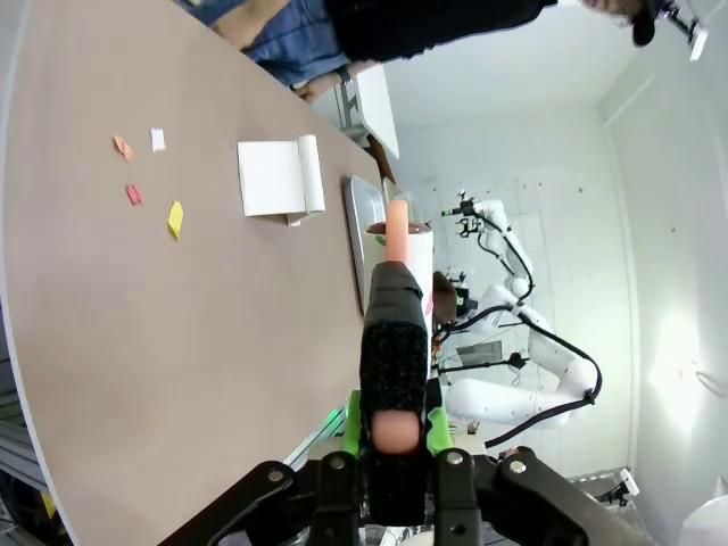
Question: Tell me how much more distant point (646, 203) is than point (511, 416). Use inches.
Answer: 69.5 inches

Question: Tell me how much more distant point (559, 352) is than the table at (138, 342). Use inches.
Answer: 30.3 inches

Question: Tell me how much more distant point (458, 97) is than point (123, 133). Use inches.
Answer: 120.2 inches

Question: Please compute the straight-line distance between the table at (138, 342) and point (611, 205). Use inches.
Answer: 158.9 inches

Question: Next, the distance between point (646, 203) and point (286, 364). Use inches.
Answer: 132.2 inches

Question: Work out how far point (611, 205) is from the camera's viewpoint. Use inches.
Answer: 132.9 inches

Question: please estimate depth for point (286, 364)
Use inches.
Answer: 22.8 inches

Question: Between point (559, 352) and point (123, 133), how far is it? Use inches.
Answer: 45.4 inches

